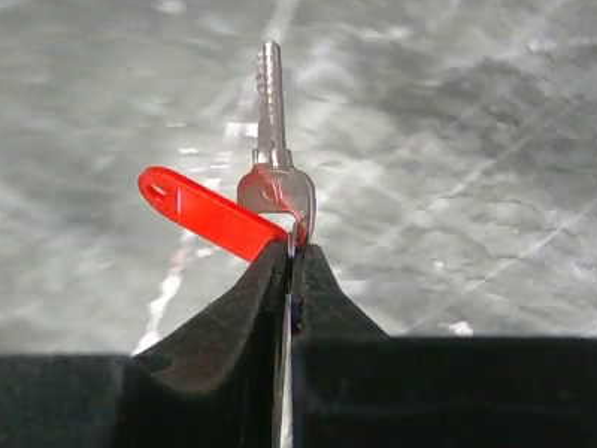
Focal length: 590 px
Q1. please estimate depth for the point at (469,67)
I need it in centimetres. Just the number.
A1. 20.0

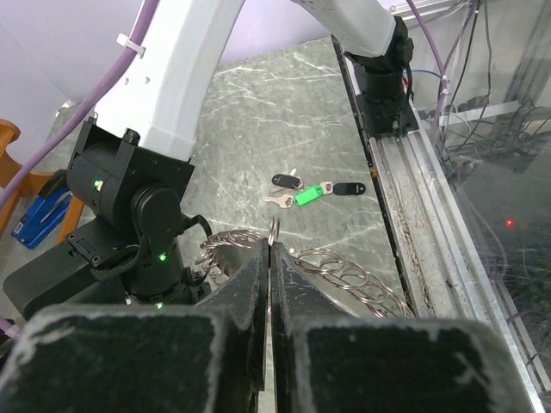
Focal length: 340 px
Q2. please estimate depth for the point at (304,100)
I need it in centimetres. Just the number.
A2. 65.4

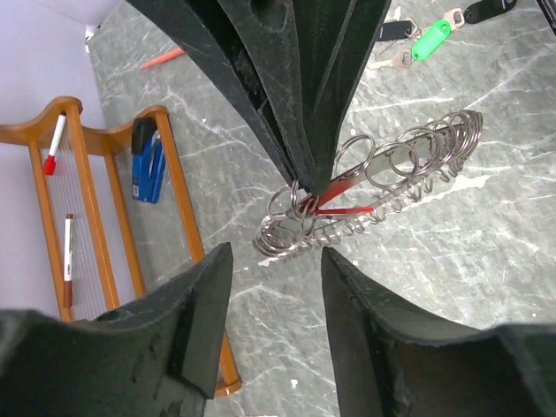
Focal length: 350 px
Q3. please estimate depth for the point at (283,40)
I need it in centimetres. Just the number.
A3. 8.5

